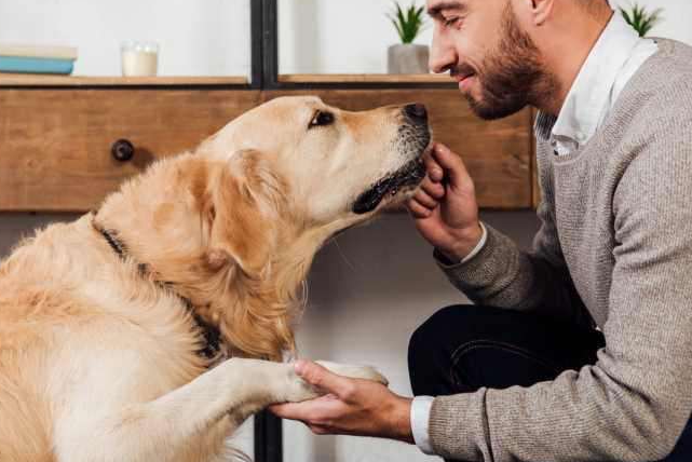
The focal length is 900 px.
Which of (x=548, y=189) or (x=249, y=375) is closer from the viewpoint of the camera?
(x=249, y=375)

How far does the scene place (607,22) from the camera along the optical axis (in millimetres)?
1412

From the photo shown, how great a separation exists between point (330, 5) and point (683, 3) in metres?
1.06

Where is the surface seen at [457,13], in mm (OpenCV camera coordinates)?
(185, -363, 1485)

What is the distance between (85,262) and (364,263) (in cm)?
139

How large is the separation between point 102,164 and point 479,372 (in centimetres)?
109

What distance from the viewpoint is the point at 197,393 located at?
4.28 ft

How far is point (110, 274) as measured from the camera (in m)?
1.44

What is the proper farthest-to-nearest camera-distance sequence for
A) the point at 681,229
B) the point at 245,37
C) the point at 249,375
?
1. the point at 245,37
2. the point at 249,375
3. the point at 681,229

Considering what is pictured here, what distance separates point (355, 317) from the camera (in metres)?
2.77

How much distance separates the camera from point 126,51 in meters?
2.38

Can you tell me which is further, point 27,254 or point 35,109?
point 35,109

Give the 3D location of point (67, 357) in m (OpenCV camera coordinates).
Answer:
(-0.41, 0.19, 1.34)

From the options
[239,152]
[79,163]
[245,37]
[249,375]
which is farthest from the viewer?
[245,37]

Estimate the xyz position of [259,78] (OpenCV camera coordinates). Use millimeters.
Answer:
(-213, -377, 2216)

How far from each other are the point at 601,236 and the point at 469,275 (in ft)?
1.48

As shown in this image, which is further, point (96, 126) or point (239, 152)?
point (96, 126)

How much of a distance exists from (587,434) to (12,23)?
2.23 meters

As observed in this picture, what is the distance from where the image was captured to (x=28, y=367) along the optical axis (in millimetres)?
1334

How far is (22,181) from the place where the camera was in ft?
7.11

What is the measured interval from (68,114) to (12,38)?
72cm

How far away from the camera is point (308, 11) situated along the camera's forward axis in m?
2.69

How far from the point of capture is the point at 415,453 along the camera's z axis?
110 inches
